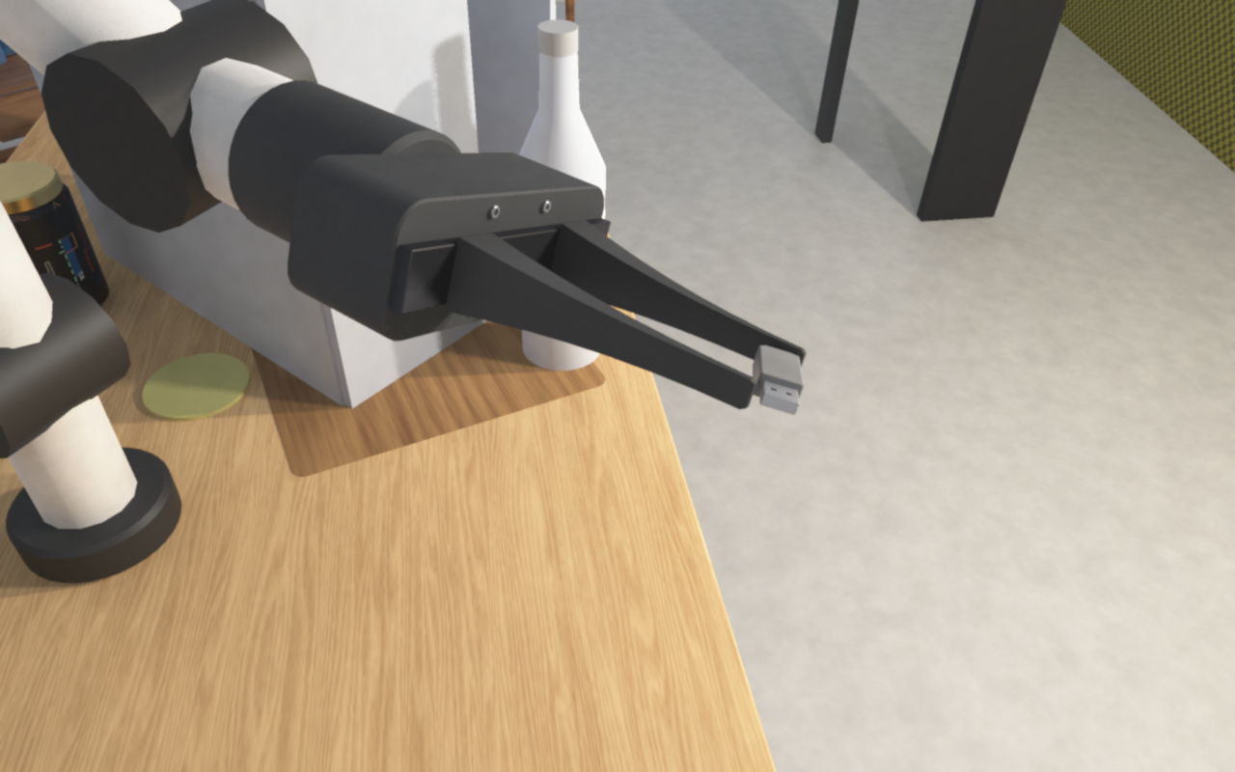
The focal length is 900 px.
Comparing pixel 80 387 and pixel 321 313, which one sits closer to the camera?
pixel 80 387

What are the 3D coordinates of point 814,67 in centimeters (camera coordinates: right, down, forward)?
(84.2, -136.0, 383.5)

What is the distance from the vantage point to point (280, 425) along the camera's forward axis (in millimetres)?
769

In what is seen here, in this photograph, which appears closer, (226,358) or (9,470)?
(9,470)

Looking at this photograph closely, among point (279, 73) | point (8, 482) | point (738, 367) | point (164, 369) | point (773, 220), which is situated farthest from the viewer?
point (773, 220)

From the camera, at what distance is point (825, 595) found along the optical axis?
1.734 metres

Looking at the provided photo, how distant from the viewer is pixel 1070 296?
255.0cm

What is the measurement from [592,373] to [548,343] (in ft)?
0.169

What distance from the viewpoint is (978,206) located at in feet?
9.330

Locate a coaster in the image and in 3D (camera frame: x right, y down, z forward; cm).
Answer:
(196, 387), at (-37.4, 0.1, 79.8)

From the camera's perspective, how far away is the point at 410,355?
82.1cm

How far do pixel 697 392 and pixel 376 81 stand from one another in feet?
5.199

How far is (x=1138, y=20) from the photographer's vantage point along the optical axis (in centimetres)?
375.5

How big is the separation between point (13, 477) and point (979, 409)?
1.984 meters

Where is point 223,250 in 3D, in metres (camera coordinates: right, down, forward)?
(-0.341, -0.117, 0.779)

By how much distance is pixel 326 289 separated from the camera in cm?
32.1

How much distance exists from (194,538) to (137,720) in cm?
14.7

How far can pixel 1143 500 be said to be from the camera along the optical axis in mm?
1953
